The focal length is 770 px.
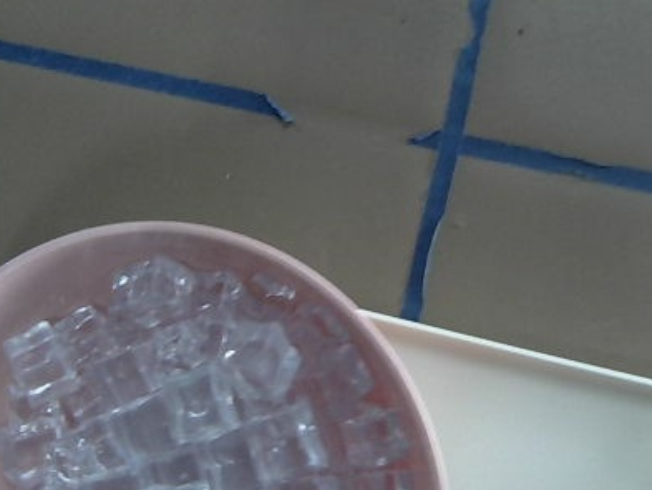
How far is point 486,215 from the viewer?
35.2 cm

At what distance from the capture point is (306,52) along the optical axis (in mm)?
368

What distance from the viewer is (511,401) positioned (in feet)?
1.124

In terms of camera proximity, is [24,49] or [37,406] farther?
[24,49]

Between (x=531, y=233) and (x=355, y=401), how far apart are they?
0.115m

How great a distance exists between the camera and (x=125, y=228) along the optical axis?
0.882ft

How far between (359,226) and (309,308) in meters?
0.073

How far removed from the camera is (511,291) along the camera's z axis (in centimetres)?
34.8

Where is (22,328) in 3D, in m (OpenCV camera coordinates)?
(-0.121, 0.033, 0.312)

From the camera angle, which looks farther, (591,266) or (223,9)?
(223,9)

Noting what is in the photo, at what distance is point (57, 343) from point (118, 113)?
12.1cm

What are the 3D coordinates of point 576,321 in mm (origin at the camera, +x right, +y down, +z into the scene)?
(113, 34, 344)

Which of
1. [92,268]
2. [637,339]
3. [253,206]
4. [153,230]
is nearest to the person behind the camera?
[153,230]

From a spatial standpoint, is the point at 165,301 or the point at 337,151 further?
the point at 337,151

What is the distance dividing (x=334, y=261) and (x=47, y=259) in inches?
5.17

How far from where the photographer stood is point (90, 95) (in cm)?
38.2

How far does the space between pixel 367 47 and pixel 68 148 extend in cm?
15.5

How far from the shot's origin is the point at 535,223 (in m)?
0.349

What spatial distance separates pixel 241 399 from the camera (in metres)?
0.299

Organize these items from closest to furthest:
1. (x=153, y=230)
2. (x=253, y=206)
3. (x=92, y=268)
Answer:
(x=153, y=230) < (x=92, y=268) < (x=253, y=206)

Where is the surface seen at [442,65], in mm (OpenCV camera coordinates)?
(55, -85, 358)

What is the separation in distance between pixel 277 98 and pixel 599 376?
196mm

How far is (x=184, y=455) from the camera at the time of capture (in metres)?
0.299
